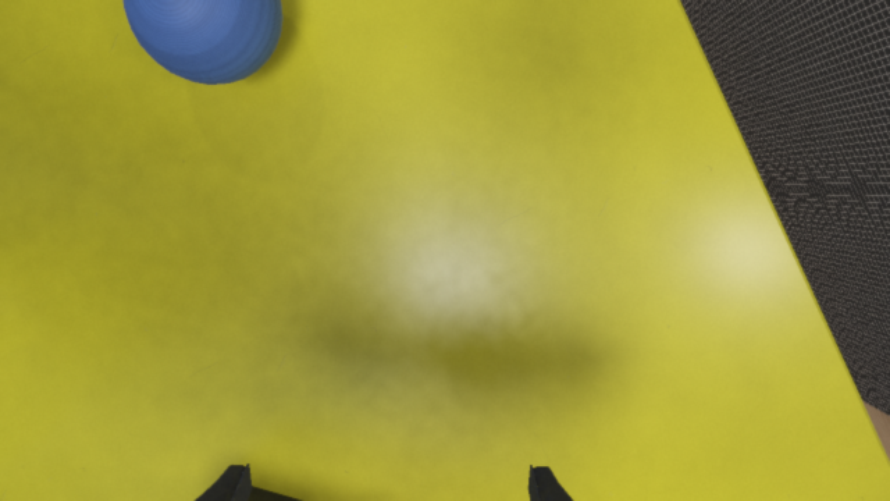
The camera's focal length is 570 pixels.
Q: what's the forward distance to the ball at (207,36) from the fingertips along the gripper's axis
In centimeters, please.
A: 8.5 cm.
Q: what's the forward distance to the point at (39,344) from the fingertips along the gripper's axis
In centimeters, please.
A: 11.1 cm.
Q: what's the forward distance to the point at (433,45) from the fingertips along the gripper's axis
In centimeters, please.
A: 12.7 cm.
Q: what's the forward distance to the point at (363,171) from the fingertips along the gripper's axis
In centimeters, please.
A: 11.7 cm.
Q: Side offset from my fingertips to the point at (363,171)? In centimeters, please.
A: It's 1.8 cm to the left.
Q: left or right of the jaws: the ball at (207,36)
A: Hmm, left.
